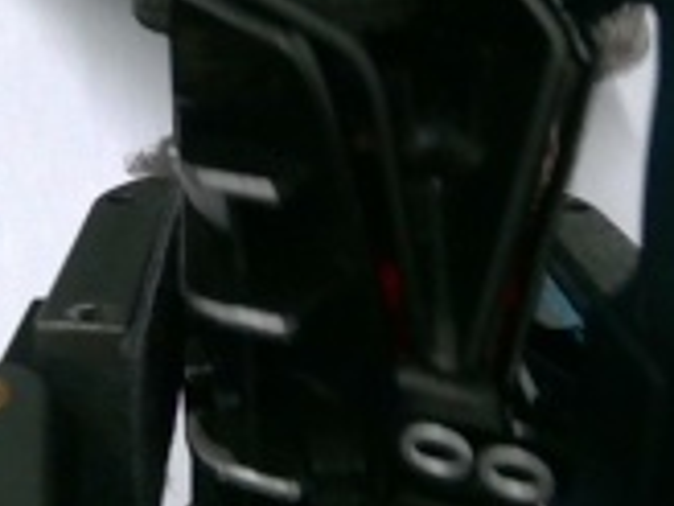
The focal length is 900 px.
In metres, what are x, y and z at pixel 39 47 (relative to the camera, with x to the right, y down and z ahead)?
(-0.068, -0.047, 0.196)

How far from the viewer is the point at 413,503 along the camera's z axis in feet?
0.24

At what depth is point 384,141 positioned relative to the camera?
0.06 metres

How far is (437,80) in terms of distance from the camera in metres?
0.06

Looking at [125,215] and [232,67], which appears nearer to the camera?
[232,67]

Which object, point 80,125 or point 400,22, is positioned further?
point 80,125

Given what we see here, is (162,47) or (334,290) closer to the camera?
(334,290)

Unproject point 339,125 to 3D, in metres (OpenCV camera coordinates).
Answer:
(0.000, -0.009, 0.064)

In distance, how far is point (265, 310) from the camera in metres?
0.07

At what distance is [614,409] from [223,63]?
0.124 ft

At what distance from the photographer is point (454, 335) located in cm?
6.8

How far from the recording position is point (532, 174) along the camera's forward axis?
63 millimetres

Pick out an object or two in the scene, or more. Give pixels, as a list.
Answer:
- black wire-framed microphone mount (367, 244)

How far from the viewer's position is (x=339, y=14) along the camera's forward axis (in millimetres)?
63

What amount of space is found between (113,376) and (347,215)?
0.02 meters

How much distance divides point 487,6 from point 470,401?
0.03 m

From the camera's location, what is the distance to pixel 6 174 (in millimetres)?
183
